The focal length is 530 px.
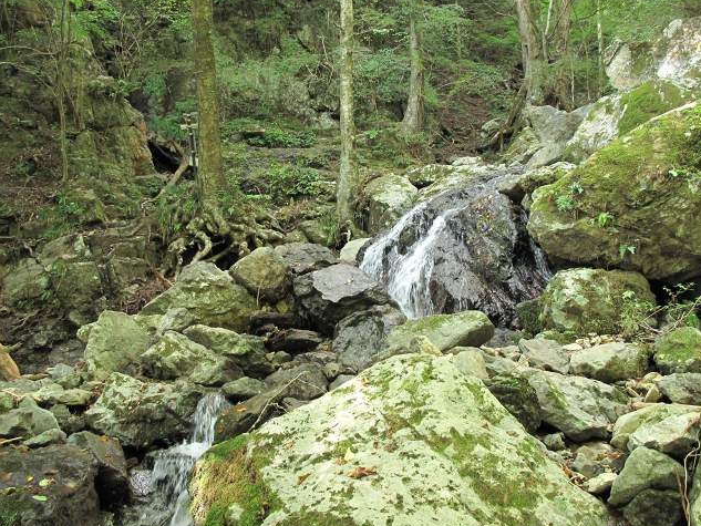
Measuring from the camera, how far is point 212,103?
401 inches

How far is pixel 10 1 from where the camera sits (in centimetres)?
1200

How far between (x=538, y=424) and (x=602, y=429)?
0.42 m

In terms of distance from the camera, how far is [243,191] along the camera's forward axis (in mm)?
13428

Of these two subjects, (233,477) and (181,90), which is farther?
(181,90)

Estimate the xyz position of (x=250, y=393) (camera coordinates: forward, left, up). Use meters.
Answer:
(5.45, 1.02, -1.34)

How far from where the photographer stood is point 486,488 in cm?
257

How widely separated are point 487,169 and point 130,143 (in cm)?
903

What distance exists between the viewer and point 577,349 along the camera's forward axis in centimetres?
542

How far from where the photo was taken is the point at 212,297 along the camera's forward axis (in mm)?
7523

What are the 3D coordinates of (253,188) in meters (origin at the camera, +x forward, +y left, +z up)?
(13.44, 2.47, 1.88)

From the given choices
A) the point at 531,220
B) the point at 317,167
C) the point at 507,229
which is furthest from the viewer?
the point at 317,167

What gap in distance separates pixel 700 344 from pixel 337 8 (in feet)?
64.5

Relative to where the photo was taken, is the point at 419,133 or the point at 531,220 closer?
the point at 531,220

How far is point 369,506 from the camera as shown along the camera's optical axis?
7.79ft

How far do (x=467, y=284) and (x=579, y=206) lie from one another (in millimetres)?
1896

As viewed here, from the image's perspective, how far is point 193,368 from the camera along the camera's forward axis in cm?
586

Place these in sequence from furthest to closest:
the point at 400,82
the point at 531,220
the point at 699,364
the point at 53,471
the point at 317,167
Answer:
the point at 400,82
the point at 317,167
the point at 531,220
the point at 699,364
the point at 53,471

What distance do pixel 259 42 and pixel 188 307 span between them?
50.5 feet

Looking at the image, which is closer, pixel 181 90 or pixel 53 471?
pixel 53 471

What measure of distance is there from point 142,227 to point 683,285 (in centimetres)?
911

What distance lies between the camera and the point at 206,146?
33.8 feet

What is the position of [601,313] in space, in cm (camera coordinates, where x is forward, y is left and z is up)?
(598, -283, -57)
